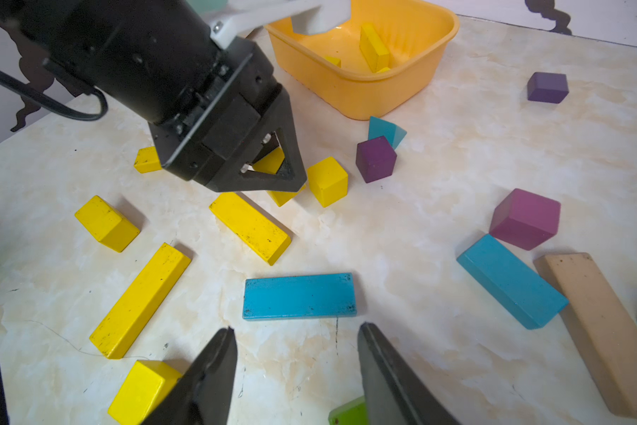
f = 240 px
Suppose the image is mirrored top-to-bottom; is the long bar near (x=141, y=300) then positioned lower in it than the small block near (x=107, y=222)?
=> no
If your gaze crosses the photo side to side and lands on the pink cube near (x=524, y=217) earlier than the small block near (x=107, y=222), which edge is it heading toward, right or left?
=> left
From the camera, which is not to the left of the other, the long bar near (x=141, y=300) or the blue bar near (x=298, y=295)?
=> the blue bar
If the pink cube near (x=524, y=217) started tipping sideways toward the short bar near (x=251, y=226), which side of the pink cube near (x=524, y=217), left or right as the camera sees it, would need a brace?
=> left
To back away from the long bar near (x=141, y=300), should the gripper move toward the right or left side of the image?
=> right
